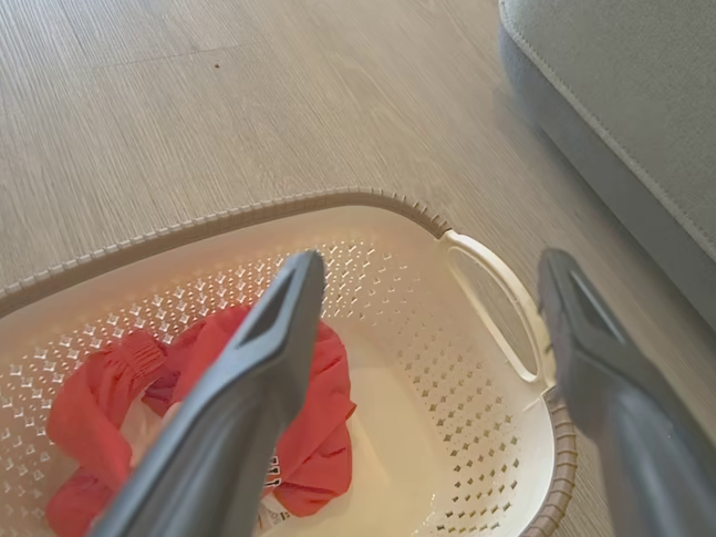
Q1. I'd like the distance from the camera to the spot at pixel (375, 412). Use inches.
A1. 16.9 in

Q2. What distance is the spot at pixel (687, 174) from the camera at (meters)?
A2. 0.421 m

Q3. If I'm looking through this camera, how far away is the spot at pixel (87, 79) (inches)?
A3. 21.9 in

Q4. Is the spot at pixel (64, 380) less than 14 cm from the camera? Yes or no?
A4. no

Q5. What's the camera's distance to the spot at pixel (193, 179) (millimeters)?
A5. 523 mm

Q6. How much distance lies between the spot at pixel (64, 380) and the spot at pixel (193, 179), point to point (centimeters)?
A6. 23.9 cm

